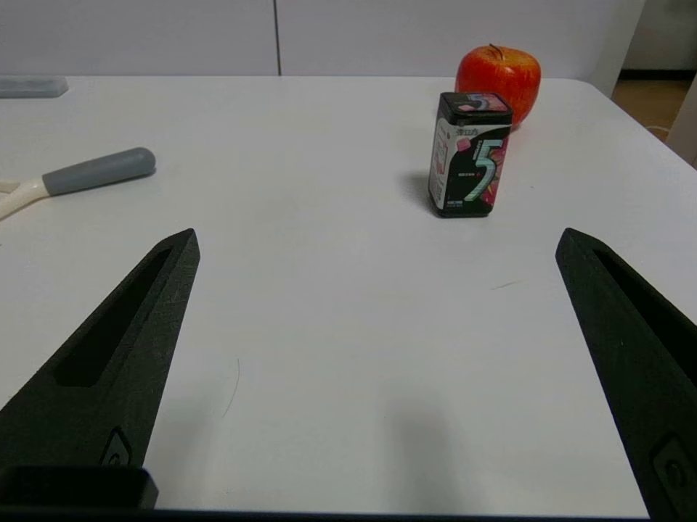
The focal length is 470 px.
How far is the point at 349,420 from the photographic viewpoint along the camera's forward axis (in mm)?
222

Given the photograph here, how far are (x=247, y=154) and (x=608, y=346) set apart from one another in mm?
389

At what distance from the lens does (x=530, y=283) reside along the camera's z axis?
304 millimetres

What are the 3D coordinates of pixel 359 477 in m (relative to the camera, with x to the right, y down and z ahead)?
(0.004, 0.092, 0.200)

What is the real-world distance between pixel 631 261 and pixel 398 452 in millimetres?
221

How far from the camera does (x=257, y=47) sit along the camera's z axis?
61.9cm

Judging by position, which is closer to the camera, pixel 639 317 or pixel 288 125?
pixel 639 317

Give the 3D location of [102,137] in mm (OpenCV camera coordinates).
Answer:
(-250, -126, 473)

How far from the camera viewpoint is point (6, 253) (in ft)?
1.042

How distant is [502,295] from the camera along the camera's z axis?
0.966ft

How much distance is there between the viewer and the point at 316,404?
22.9 cm

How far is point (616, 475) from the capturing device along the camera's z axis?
204 millimetres

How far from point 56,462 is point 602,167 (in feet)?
1.548

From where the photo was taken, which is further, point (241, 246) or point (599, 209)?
point (599, 209)

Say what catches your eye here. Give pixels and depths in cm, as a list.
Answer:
- gum box (472, 154): 32.3 cm

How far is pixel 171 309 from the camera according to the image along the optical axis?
4.32 inches

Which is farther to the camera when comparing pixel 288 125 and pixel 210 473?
pixel 288 125

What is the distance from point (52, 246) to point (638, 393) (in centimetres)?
35.4
